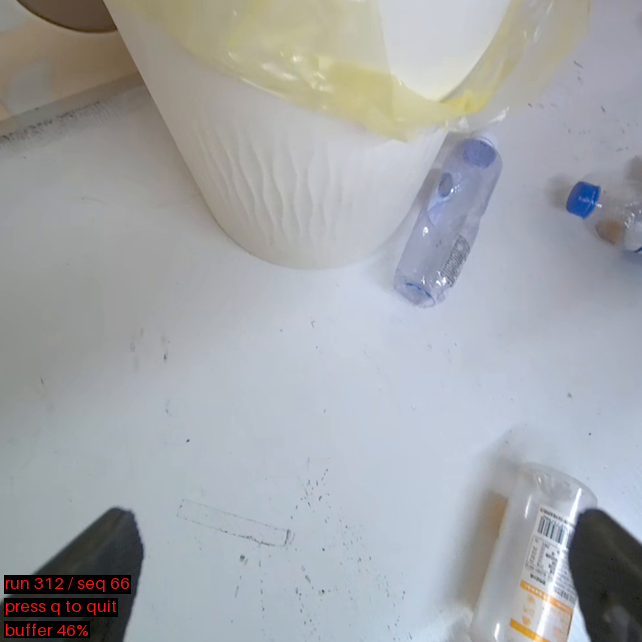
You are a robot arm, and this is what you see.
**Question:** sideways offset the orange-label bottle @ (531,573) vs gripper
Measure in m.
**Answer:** 0.114 right

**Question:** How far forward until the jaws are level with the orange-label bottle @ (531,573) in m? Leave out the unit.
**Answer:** 0.115

